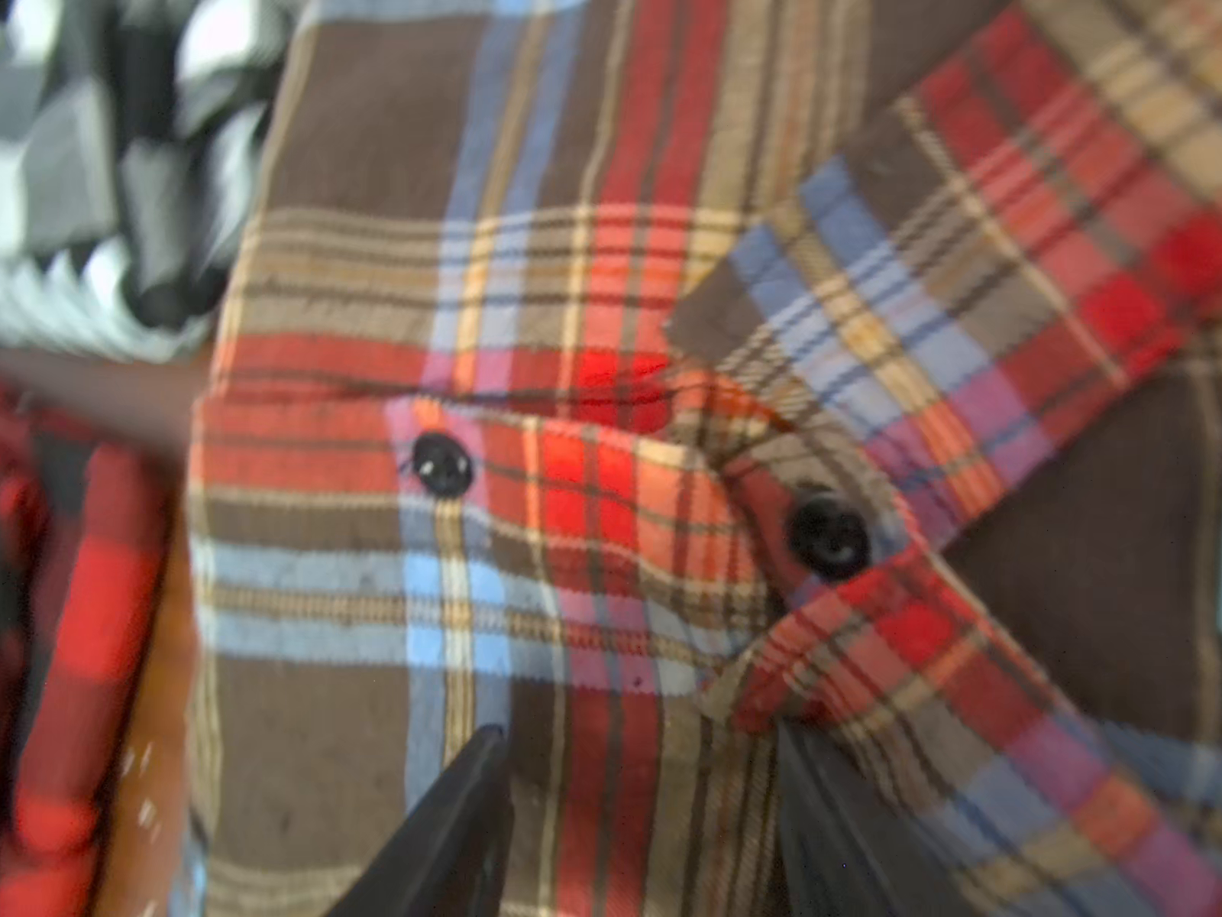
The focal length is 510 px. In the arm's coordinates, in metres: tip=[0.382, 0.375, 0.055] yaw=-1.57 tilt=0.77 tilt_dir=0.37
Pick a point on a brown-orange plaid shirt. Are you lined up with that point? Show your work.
Brown-orange plaid shirt: pixel (693, 294)
Spot straight below the gripper: (636, 738)
Offset right in the image: about 0.018 m
Offset up in the image: about 0.078 m
Image right, in the arm's axes = (cos(yaw), sin(yaw)) = (cos(-1.57), sin(-1.57)) = (0.001, -1.000)
Image up, in the arm's axes = (-sin(yaw), cos(yaw)) = (1.000, 0.001)
Move = offset right * image right + offset up * image up = 0.018 * (0.001, -1.000) + 0.078 * (1.000, 0.001) = (0.078, -0.018) m
Target = tip + move = (0.382, 0.375) + (0.078, -0.018) = (0.460, 0.357) m
Distance to move = sqrt(0.078^2 + (-0.018)^2) = 0.080 m
Lined up (within 0.02 m)? 0.080 >= 0.02, so no
